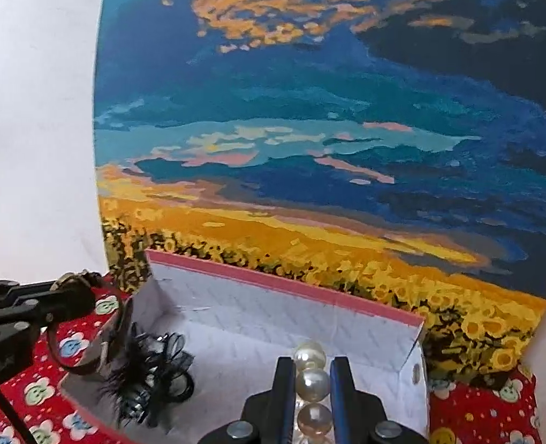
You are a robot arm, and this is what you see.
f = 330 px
true distance point [460, 400] to point [478, 353]:
0.051 m
true distance point [388, 264] to point [100, 153]:
0.325 m
true distance point [417, 424] to point [167, 36]:
0.394 m
camera-nearest of point [100, 153] and point [493, 427]:
Point [493, 427]
point [460, 400] depth estimate:
0.241 m
shallower of point [417, 424] and point [388, 264]:
Point [417, 424]
depth reading for point [478, 353]:
0.245 m
